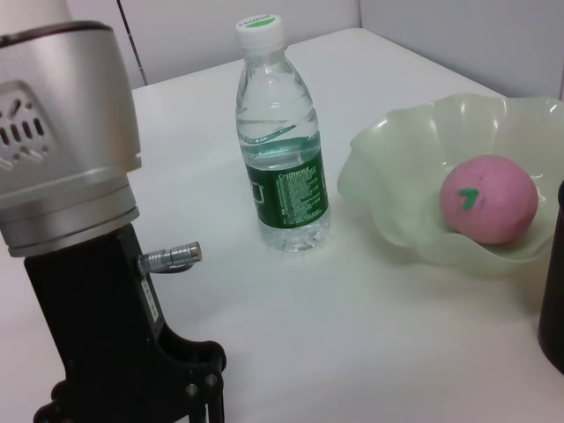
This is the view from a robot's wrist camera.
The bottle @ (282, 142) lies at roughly 14.7in from the camera.
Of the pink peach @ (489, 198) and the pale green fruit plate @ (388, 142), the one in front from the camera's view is the pink peach.
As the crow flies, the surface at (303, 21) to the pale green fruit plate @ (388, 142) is 17.8in.
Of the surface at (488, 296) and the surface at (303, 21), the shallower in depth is the surface at (488, 296).
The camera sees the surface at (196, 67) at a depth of 33.3in.
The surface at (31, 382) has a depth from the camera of 14.4in.
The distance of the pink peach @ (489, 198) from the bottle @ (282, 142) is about 5.8in.
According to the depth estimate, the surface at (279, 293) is 15.6in from the camera.
